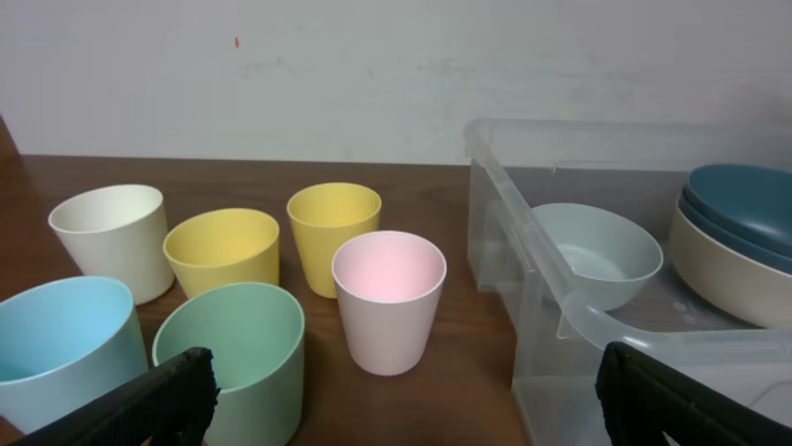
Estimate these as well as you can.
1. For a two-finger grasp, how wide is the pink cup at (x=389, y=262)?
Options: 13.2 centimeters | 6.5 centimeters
6.5 centimeters
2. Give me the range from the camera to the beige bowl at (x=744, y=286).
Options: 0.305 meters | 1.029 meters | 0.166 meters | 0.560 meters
0.305 meters
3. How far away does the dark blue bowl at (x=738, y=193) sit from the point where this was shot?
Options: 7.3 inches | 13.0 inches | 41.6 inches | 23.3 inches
13.0 inches
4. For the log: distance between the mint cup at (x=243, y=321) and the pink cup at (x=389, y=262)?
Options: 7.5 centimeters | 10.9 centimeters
10.9 centimeters
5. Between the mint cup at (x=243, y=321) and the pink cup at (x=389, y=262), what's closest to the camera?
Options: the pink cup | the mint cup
the mint cup
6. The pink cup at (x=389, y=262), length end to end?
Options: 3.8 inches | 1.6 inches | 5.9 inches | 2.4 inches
3.8 inches
